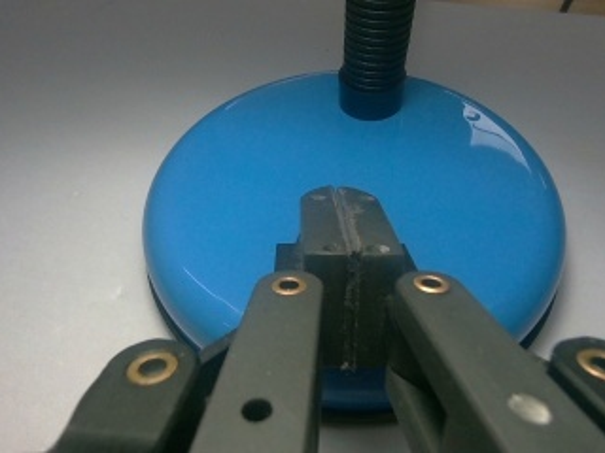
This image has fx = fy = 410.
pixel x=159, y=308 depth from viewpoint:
5 in.
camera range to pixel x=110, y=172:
7 in.
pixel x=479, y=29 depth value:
10 in.
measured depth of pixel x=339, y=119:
6 in.
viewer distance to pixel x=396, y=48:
5 in.
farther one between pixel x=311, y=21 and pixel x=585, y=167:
Pixel x=311, y=21.
